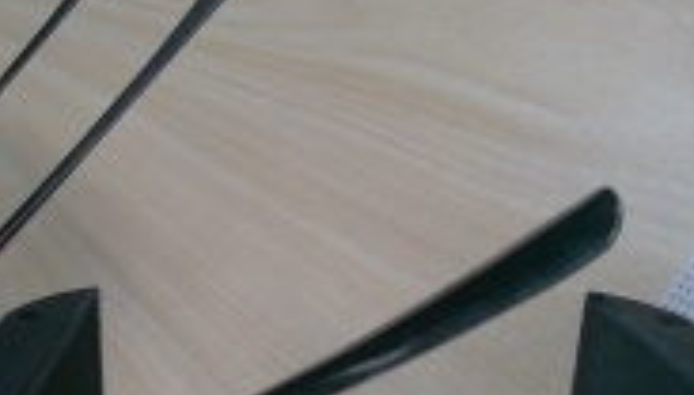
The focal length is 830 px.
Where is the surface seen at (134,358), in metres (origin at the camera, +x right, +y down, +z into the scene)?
(-0.049, 0.037, 0.184)

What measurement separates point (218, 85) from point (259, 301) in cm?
7.7

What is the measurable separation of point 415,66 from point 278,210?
0.045 m

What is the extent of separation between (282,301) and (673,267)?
2.95 inches

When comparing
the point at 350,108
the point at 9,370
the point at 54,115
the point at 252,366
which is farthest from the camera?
the point at 54,115

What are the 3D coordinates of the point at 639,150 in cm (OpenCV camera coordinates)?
(5.0, -0.8, 15.2)

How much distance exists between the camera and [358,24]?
8.31 inches

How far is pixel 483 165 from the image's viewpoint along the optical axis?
0.167 m

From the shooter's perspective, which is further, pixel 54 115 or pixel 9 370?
pixel 54 115

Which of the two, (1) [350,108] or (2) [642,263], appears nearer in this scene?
(2) [642,263]

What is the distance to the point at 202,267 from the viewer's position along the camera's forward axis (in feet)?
0.622

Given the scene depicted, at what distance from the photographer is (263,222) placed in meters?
0.188

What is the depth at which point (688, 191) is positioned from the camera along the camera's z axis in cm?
14.2

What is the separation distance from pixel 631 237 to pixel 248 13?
137mm

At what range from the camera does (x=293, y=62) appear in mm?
217

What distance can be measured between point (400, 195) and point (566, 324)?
1.87 inches

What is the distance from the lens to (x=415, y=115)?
0.603 feet

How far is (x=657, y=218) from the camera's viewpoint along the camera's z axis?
0.142 m

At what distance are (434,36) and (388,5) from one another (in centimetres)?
2.1

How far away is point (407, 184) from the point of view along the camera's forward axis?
0.173m

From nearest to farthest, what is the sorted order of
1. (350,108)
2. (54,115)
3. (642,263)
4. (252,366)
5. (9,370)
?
1. (9,370)
2. (642,263)
3. (252,366)
4. (350,108)
5. (54,115)

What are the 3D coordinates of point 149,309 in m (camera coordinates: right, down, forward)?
(-0.047, 0.027, 0.191)

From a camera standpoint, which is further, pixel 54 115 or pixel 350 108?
pixel 54 115
